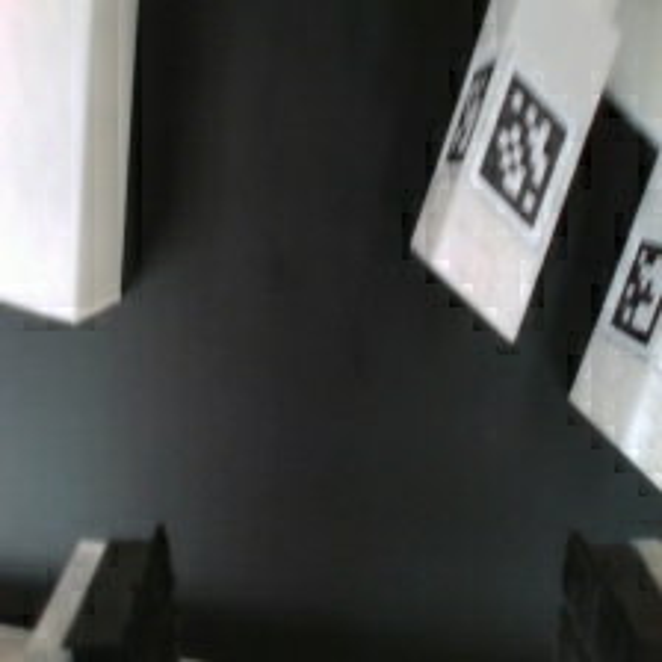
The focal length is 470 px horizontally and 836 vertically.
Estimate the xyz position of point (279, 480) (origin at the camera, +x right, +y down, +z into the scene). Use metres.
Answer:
(-0.022, 0.034, 0.182)

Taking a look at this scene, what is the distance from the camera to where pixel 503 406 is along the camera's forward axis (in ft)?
0.582

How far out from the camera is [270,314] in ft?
0.577

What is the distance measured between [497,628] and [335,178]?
118 mm

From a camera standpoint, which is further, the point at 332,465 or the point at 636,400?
the point at 332,465

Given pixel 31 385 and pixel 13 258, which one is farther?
pixel 31 385

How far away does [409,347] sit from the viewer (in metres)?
0.176

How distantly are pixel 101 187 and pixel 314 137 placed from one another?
2.86 inches

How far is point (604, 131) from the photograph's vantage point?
168 millimetres

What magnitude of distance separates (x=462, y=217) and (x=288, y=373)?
0.074 m

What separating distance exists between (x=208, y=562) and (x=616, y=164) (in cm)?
17.5

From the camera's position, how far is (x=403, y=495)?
181 millimetres

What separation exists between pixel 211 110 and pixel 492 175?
99mm

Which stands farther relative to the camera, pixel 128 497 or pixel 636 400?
pixel 128 497

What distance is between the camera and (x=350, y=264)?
0.570ft

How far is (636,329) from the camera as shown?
15.7 cm

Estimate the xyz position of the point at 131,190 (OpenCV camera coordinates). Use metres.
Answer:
(-0.075, -0.028, 0.173)

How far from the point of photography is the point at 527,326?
174 mm

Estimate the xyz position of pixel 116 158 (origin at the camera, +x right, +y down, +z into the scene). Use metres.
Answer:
(-0.077, -0.033, 0.164)

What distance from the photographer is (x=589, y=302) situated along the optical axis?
17.3 cm

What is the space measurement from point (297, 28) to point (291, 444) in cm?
8.7
